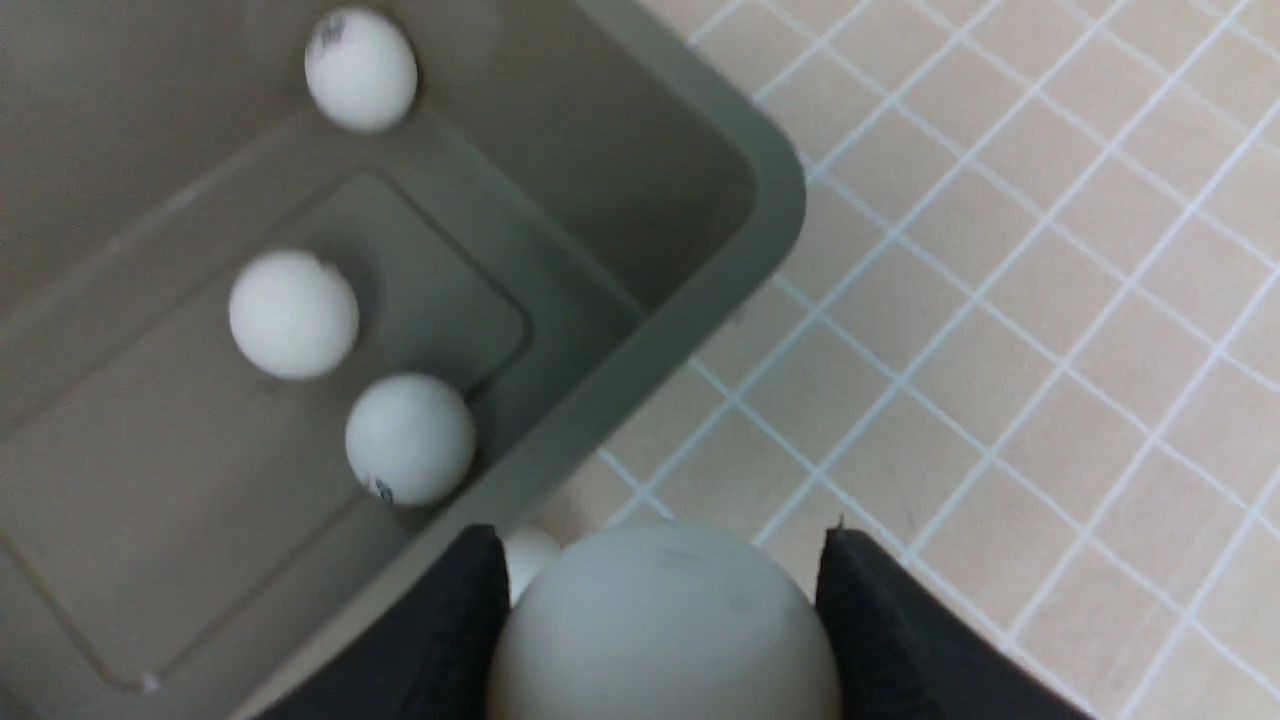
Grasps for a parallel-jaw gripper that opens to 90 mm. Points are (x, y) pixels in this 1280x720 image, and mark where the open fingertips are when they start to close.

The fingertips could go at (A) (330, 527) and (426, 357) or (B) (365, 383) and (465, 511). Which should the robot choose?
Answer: A

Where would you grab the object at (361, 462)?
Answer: [[316, 531], [511, 377]]

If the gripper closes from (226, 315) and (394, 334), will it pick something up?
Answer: Yes

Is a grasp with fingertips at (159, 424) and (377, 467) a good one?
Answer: No

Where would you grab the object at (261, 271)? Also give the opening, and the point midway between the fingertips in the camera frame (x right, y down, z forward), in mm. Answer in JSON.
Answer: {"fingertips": [[227, 383], [388, 291]], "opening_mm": 61, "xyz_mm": [-116, -12, 314]}

